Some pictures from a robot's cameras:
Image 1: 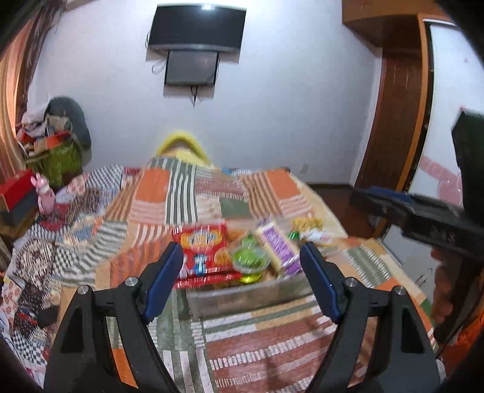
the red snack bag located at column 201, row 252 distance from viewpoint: 241 mm
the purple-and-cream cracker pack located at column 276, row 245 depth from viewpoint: 272 mm
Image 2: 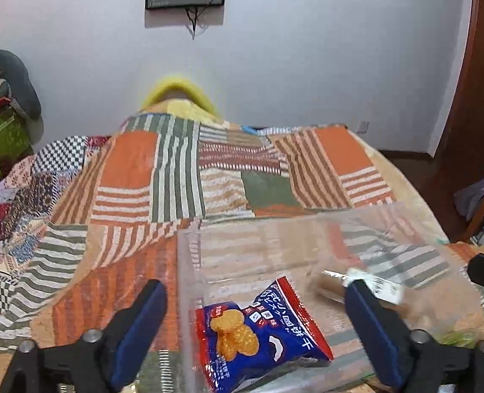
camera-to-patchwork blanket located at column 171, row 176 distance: 514 mm
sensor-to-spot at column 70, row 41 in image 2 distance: 997 mm
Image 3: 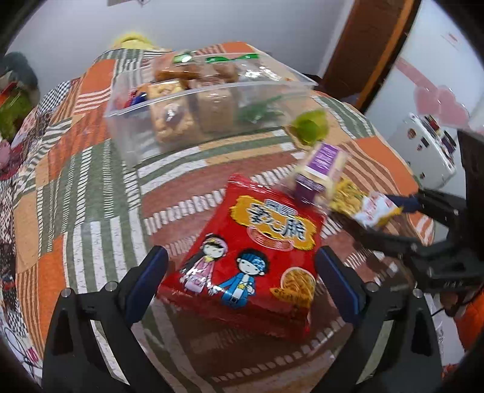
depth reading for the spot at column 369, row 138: 280 mm
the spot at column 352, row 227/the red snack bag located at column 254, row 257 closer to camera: the red snack bag located at column 254, row 257
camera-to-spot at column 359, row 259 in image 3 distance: 132 mm
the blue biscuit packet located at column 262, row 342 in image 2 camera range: 160 mm
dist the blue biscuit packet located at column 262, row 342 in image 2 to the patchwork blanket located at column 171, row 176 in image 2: 412 mm
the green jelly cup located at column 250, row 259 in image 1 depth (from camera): 240 mm
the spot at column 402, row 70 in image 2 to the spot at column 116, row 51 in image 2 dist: 1823 mm
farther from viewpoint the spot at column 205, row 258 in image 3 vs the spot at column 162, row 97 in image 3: the spot at column 162, row 97 in image 3
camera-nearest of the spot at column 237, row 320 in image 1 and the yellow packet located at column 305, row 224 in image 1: the spot at column 237, row 320 in image 1
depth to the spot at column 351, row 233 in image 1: 1430 mm
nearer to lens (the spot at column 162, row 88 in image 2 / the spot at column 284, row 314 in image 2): the spot at column 284, row 314 in image 2
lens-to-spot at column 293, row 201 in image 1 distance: 688 mm
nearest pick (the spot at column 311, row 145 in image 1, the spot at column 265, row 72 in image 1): the spot at column 265, row 72 in image 1
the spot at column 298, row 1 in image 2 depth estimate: 1117 mm
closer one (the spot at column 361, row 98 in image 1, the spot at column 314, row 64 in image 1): the spot at column 314, row 64 in image 1
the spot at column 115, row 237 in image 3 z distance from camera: 141 mm
